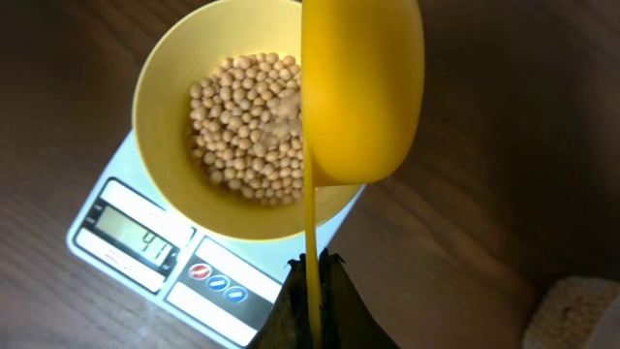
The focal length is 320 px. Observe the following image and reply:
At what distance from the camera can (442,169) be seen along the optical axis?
24.3cm

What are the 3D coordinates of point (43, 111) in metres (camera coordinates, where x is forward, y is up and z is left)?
(0.224, 0.045, 0.190)

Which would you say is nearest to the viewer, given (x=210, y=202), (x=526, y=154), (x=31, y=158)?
(x=210, y=202)

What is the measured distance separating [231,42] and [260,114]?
41 mm

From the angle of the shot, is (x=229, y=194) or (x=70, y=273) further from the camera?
(x=70, y=273)

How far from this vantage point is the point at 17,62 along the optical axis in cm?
22.3

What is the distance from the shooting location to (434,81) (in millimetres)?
243

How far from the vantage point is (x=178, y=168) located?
16.4 cm

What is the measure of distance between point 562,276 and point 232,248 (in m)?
0.260

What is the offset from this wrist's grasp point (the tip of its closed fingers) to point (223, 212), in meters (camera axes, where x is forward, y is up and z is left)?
(0.072, 0.014, 0.044)

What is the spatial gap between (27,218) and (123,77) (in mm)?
122

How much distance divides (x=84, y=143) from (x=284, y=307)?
22.6 cm

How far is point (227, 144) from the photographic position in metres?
0.179

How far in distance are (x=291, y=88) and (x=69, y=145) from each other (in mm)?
171

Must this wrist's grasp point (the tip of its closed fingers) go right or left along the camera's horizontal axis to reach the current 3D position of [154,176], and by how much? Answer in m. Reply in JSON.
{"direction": "left", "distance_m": 0.072}

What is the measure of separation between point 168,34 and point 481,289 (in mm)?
273

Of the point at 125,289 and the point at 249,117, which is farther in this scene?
the point at 125,289

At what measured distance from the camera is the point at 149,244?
21.0 centimetres

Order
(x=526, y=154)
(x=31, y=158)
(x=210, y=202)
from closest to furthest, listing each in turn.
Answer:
(x=210, y=202) < (x=31, y=158) < (x=526, y=154)

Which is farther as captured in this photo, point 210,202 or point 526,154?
point 526,154

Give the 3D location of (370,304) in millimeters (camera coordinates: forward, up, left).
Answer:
(239, -100, -48)

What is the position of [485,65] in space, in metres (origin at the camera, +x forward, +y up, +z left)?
(0.246, 0.085, -0.141)

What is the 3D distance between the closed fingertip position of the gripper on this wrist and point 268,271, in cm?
12.4

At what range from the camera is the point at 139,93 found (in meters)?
0.146

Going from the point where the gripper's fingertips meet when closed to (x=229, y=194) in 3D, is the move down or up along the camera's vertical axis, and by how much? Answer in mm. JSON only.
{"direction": "up", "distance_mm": 23}

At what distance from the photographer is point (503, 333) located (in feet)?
0.805

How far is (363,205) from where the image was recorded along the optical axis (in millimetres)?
239
